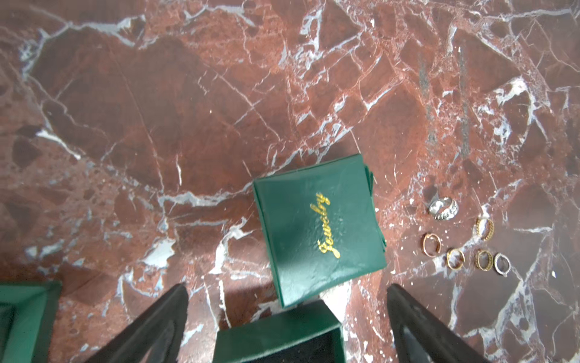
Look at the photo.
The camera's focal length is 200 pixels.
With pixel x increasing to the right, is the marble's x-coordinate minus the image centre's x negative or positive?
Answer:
negative
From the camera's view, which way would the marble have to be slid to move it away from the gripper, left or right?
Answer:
left
